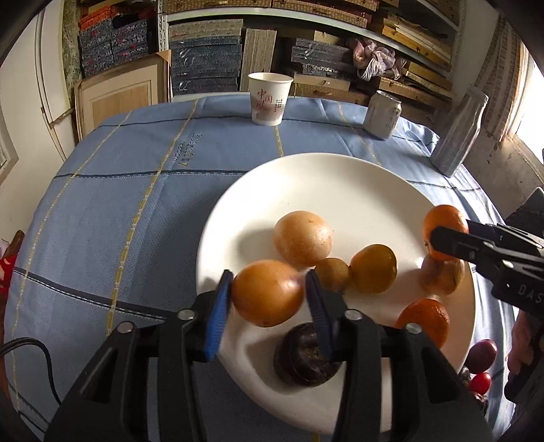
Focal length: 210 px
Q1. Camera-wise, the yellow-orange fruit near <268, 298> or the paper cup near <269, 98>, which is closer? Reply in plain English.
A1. Of the yellow-orange fruit near <268, 298> and the paper cup near <269, 98>, nearest the camera position is the yellow-orange fruit.

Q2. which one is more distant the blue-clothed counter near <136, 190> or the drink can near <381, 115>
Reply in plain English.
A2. In this photo, of the blue-clothed counter near <136, 190> and the drink can near <381, 115>, the more distant one is the drink can.

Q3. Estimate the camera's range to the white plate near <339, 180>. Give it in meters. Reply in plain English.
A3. In this image, the depth of the white plate near <339, 180> is roughly 0.218 m.

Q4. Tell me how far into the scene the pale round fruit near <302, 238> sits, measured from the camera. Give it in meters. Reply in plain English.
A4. The z-distance from the camera to the pale round fruit near <302, 238> is 0.143 m.

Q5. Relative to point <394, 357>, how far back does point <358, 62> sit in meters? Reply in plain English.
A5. Seen from the camera, point <358, 62> lies further off than point <394, 357> by about 0.753 m.

